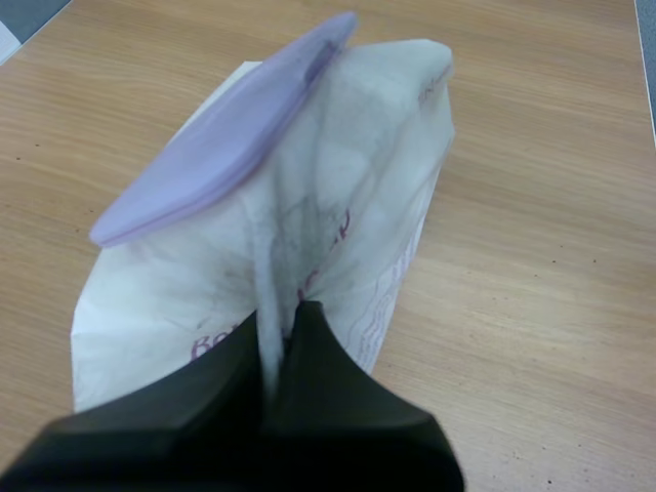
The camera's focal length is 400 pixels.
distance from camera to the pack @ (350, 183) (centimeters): 16
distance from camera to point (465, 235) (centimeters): 23
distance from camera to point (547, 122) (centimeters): 28
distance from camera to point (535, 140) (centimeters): 27
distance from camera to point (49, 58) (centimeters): 28
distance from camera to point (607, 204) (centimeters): 25
